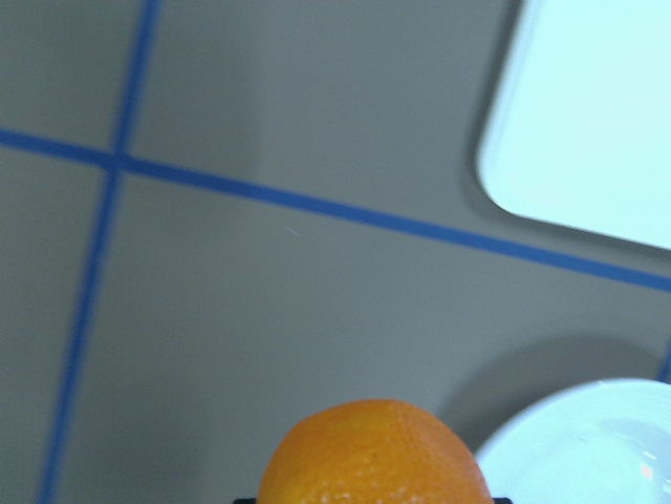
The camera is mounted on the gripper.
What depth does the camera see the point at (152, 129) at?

0.293 m

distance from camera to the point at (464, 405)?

0.339 m

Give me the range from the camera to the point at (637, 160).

0.321 m

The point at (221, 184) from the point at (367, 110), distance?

0.101 m

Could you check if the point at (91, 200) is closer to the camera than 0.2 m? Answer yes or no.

no

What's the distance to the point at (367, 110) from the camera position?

0.303 m

